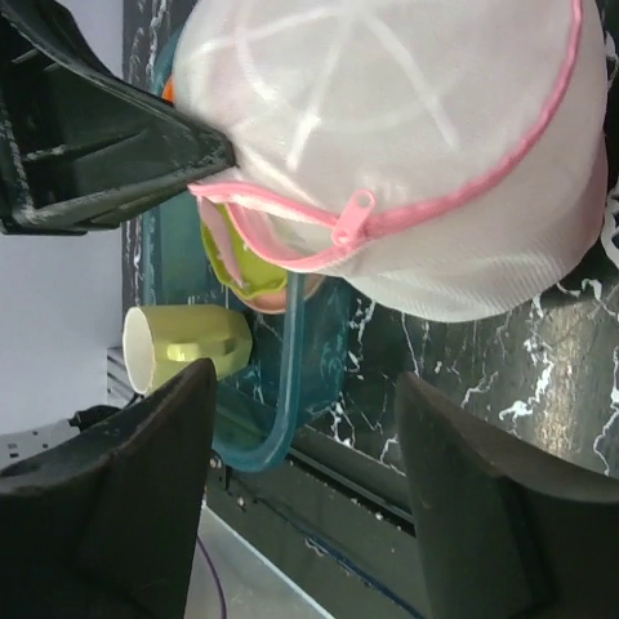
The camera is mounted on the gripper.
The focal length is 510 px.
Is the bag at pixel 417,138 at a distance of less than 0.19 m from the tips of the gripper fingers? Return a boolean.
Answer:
True
